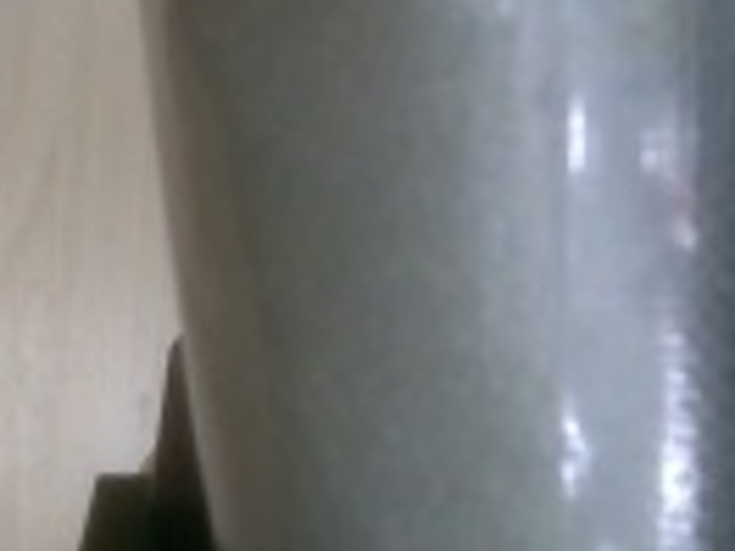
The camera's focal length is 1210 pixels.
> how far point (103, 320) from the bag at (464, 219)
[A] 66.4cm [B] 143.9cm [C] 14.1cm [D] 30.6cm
D
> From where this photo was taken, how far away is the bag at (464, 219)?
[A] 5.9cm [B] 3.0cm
A
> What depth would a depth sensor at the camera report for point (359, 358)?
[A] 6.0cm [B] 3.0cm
A
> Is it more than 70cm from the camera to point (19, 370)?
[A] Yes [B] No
B
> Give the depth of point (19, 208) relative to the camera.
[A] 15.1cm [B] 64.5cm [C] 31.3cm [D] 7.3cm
C
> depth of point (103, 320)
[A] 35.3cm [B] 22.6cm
A
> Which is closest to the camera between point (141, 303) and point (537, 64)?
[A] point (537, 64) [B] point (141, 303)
A
